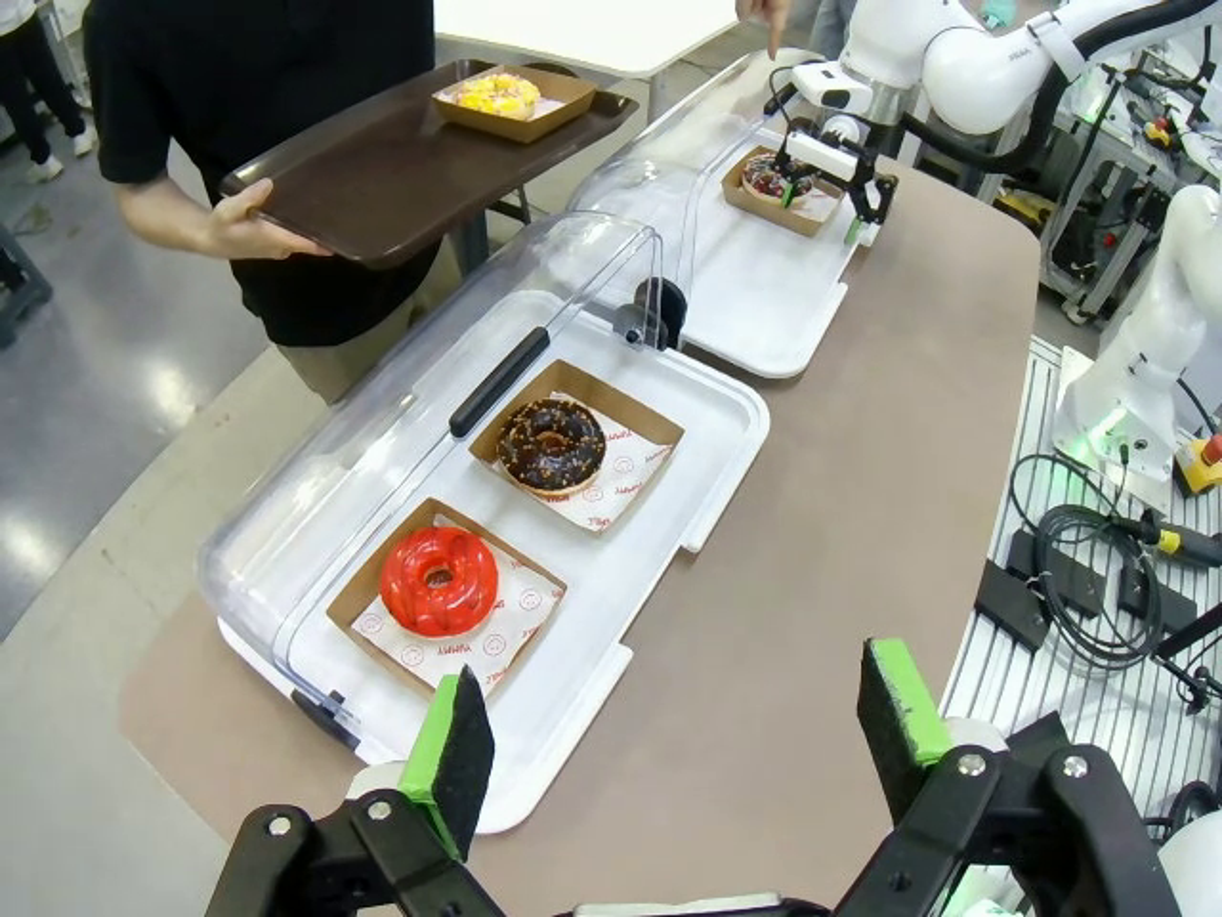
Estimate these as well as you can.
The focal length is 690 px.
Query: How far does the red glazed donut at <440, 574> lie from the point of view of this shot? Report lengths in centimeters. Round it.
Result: 52 cm
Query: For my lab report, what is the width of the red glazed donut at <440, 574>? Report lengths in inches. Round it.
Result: 4 in
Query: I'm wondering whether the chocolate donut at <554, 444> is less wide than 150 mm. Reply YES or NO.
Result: YES
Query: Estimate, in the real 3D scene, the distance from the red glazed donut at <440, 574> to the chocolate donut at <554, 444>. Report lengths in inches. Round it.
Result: 6 in
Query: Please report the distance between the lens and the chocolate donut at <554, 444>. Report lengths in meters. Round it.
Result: 0.59 m
